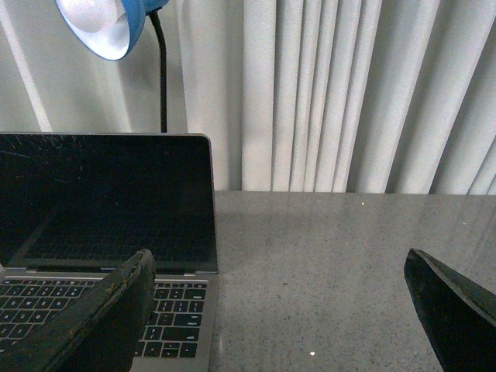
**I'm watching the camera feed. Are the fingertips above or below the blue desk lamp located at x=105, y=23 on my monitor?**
below

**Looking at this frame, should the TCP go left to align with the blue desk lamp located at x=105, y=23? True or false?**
true

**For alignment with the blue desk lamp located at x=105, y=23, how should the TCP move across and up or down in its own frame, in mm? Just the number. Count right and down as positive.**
-171, -59

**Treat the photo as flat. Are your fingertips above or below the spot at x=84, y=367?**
above

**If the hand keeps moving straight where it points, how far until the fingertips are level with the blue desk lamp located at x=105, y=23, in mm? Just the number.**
316

